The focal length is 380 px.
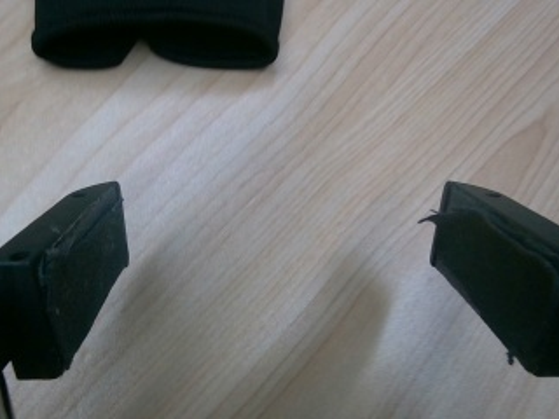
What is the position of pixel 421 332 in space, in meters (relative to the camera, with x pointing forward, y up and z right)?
(0.114, -0.036, 0.041)

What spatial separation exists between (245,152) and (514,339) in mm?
88

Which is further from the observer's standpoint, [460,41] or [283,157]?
[460,41]

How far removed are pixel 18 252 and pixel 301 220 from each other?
0.079 metres

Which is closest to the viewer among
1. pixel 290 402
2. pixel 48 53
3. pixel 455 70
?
pixel 290 402

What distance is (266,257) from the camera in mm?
114

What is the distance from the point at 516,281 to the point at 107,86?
0.130m

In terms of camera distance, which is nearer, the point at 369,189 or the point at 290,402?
the point at 290,402

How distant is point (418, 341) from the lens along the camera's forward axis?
0.112 meters

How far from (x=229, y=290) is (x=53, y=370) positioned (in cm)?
5.2

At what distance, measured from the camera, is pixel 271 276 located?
11.2 cm

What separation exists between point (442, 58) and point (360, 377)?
12.7 centimetres

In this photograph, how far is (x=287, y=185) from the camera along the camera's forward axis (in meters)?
0.124

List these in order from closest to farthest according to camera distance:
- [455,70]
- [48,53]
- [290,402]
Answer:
1. [290,402]
2. [48,53]
3. [455,70]

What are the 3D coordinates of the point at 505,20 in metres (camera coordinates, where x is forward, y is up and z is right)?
(0.172, 0.083, 0.099)

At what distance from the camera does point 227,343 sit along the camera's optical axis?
0.103m

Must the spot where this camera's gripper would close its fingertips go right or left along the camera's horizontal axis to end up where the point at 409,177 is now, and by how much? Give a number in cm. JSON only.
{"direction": "right", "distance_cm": 4.2}

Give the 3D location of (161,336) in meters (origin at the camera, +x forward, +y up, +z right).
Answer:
(0.101, -0.035, -0.032)

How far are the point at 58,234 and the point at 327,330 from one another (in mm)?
75

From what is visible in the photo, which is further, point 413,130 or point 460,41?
point 460,41

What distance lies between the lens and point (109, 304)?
102mm

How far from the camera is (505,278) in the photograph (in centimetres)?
7.7

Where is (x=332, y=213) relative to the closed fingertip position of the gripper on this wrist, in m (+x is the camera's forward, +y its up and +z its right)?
(0.011, 0.001, 0.014)

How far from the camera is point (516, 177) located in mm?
140

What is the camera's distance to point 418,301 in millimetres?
117

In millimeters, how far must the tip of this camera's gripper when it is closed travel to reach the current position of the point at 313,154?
29

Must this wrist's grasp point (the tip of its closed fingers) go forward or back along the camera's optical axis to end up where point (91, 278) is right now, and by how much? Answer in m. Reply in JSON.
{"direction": "back", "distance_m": 0.036}
